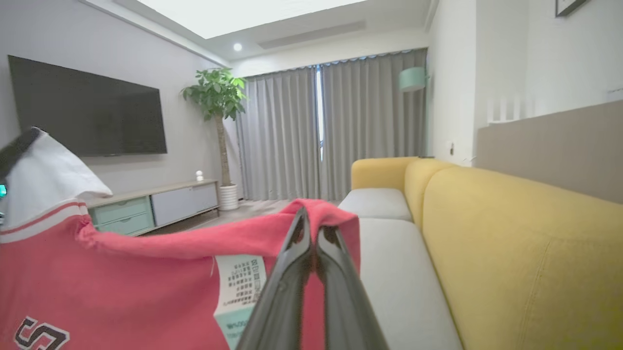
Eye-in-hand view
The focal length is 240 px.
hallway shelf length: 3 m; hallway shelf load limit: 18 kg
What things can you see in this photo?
I can see a red garment held in my gripper, a yellow and grey sofa, a TV, a low cabinet, a potted plant, grey curtains and a green lampshade.

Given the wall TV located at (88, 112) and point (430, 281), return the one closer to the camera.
point (430, 281)

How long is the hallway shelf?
3 m

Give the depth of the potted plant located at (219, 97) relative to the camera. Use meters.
Somewhere near 3.10 m.

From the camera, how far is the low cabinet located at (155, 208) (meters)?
Its depth is about 2.26 m.

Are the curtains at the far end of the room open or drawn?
The curtains are drawn almost fully, with just a narrow gap between them.

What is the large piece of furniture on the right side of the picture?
A yellow and grey sofa

